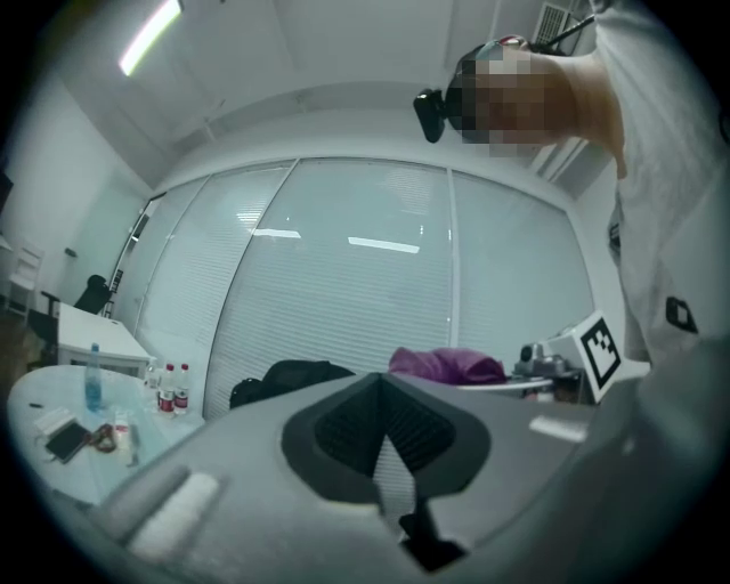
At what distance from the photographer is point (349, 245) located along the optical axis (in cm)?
82.9

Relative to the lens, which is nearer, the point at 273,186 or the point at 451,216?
the point at 451,216

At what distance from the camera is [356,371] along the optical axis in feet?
2.12

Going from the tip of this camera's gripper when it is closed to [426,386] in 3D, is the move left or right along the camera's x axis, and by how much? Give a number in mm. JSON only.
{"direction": "right", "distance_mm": 25}

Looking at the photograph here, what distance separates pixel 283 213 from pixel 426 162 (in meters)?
1.02

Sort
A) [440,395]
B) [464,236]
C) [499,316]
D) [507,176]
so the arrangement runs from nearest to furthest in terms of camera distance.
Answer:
[440,395]
[499,316]
[464,236]
[507,176]

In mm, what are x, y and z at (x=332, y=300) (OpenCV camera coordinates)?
(-169, 48, 742)

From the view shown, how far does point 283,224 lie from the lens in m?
0.90

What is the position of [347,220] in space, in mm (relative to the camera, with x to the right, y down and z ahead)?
(-128, -370, 881)

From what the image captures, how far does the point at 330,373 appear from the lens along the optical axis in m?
0.51

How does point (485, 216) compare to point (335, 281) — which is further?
point (485, 216)

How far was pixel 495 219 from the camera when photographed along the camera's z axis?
864 millimetres

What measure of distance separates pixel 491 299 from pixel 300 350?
2.896ft

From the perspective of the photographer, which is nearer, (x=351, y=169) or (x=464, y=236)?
(x=464, y=236)

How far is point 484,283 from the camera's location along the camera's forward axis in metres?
0.74

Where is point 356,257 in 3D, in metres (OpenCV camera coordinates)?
(-0.070, -0.154, 0.806)

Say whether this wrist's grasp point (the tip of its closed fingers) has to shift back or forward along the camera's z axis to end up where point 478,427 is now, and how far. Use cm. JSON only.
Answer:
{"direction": "back", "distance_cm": 6.5}

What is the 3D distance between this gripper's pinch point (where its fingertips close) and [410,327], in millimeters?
614

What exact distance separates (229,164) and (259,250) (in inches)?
52.34

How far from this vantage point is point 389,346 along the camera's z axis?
0.68m

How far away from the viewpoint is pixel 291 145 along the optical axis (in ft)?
3.91

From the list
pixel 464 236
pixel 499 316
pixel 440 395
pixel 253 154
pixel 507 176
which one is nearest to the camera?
pixel 440 395

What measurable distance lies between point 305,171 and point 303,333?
111.8cm

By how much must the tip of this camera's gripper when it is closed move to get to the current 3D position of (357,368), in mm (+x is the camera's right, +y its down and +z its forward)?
(-62, 263, 540)

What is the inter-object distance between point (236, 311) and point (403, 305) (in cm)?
81.5

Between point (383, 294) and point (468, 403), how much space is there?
68.0 cm

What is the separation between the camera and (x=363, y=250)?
81.7 centimetres
